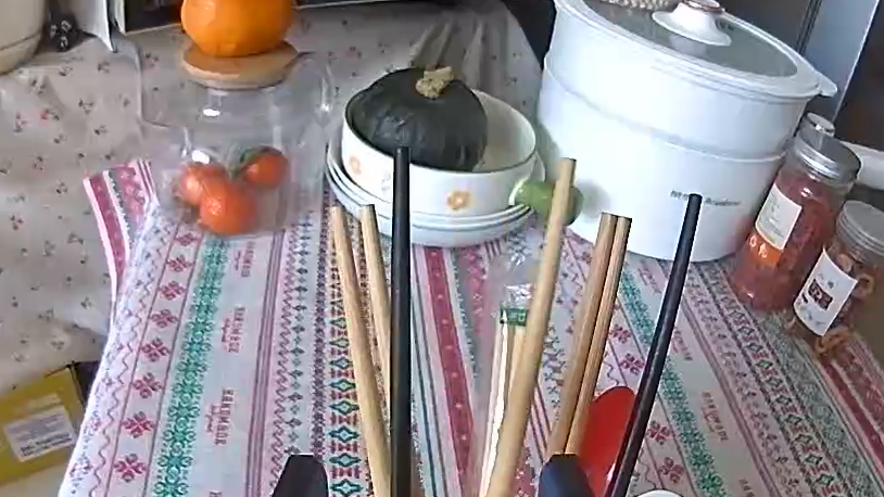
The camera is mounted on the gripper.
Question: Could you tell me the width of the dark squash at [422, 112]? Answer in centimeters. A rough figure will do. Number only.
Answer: 10

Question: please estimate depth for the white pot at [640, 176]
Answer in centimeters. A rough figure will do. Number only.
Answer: 48

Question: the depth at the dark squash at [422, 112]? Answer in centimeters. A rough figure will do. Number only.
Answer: 47

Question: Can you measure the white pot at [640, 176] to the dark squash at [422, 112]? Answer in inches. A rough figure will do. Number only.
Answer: 7

